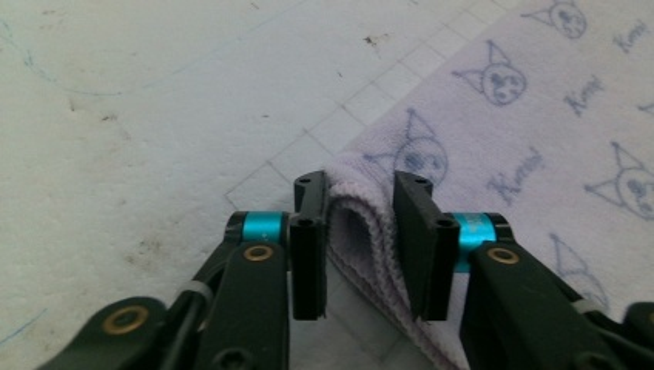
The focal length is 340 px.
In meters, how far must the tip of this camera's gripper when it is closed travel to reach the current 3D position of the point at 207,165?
0.054

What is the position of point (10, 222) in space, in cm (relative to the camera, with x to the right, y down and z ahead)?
(-9.7, 1.2, 10.2)

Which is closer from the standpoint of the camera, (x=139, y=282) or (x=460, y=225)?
(x=460, y=225)

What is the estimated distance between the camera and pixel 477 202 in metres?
0.106

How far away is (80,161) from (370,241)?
10.1cm

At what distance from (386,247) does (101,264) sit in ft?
0.276

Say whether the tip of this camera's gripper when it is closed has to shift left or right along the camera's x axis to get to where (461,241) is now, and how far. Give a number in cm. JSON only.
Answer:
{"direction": "right", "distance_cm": 2.1}

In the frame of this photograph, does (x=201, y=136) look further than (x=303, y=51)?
No

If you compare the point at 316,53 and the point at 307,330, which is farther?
the point at 316,53

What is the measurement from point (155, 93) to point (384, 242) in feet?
0.344

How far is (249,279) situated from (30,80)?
130mm

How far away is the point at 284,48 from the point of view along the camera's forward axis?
148 millimetres

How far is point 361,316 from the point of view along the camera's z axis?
0.101 metres

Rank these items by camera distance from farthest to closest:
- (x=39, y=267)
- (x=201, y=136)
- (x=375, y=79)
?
(x=375, y=79)
(x=201, y=136)
(x=39, y=267)

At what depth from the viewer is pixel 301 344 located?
0.096 meters

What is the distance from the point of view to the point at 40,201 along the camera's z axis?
0.106 m

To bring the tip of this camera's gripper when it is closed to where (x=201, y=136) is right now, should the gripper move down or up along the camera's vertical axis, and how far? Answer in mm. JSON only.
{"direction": "up", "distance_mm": 25}

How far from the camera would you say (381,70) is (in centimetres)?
14.9

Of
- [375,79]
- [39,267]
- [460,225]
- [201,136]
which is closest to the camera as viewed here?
[460,225]

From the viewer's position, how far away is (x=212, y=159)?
11.9cm

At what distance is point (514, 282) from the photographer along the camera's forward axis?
0.206 feet

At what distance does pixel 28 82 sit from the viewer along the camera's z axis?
12.5 cm

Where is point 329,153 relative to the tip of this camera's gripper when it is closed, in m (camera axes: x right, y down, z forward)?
(-0.009, -0.019, 0.012)

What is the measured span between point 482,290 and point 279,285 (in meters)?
0.040

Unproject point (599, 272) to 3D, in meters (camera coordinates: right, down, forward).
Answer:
(0.082, 0.026, 0.100)

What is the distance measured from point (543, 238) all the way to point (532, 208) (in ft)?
0.035

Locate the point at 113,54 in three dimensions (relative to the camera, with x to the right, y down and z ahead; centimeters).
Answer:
(-8.7, -5.3, 13.6)
